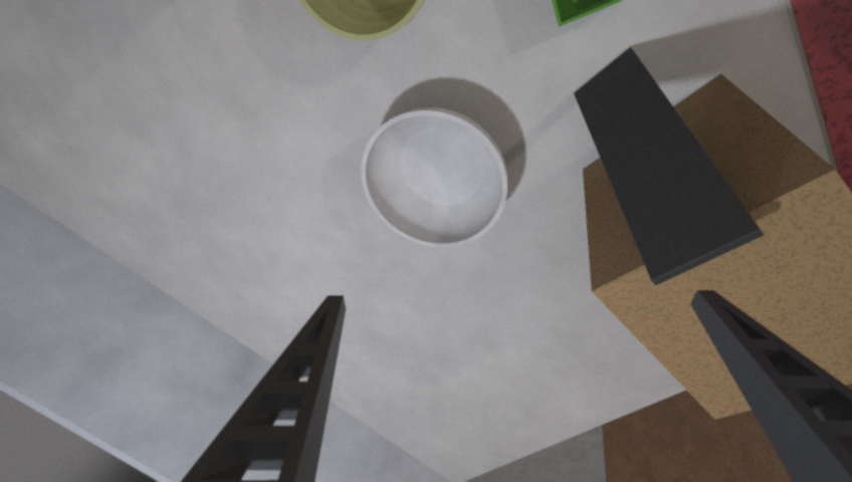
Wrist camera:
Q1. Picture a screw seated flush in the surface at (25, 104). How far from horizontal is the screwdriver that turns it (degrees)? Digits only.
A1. 90

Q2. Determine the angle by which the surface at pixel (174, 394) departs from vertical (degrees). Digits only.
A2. 0

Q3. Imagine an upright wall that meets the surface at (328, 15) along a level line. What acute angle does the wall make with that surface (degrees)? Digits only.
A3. 9

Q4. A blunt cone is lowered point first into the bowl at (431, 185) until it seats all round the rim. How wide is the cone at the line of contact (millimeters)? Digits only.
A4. 100

